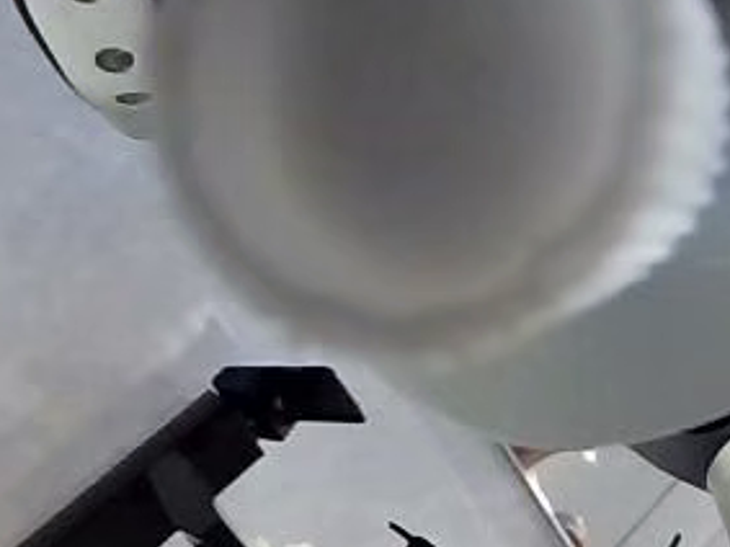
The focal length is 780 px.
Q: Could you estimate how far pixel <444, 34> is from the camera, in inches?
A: 2.3
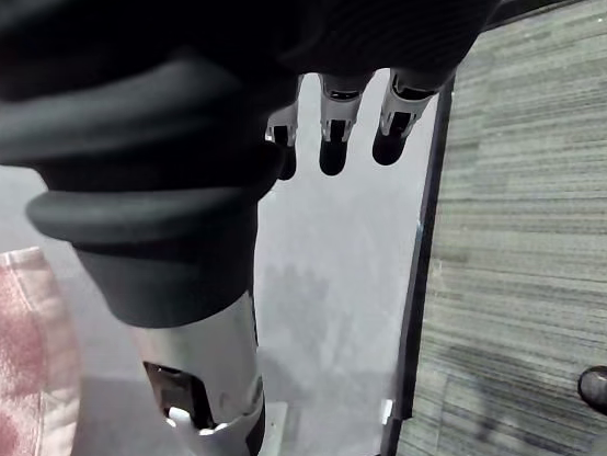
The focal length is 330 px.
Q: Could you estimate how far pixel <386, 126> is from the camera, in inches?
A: 6.0
